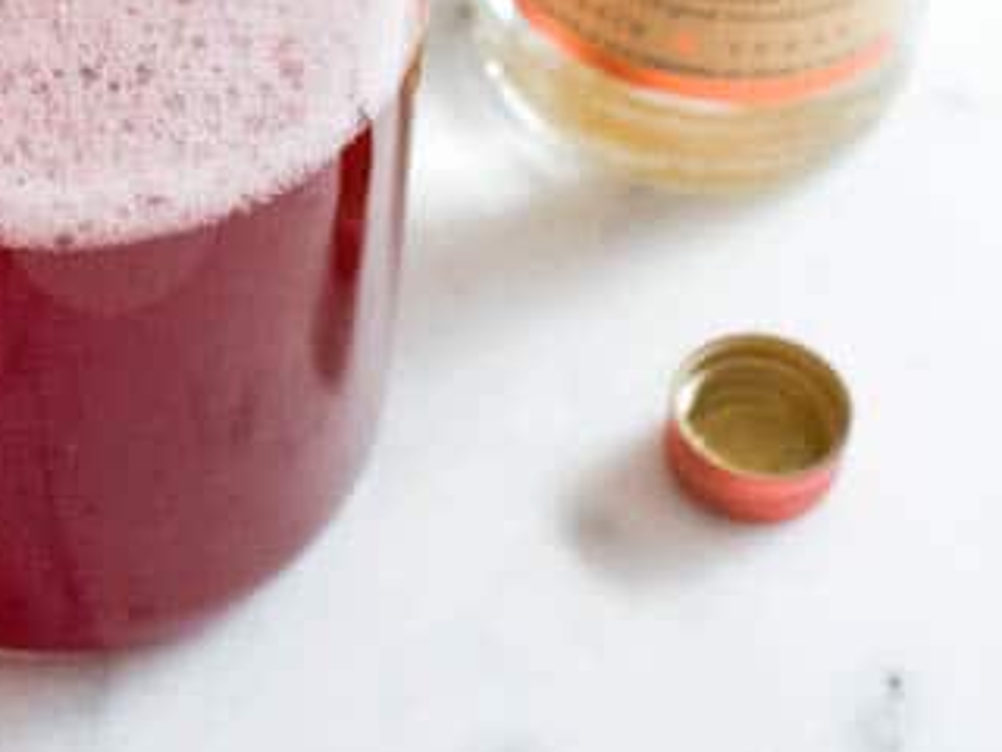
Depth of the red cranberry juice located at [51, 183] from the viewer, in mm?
672
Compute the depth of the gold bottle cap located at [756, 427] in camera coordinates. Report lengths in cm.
77.1
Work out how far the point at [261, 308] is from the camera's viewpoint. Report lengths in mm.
695
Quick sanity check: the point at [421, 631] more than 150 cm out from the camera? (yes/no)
No.
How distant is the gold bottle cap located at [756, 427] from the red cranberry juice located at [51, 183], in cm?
15.2
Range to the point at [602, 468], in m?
0.763
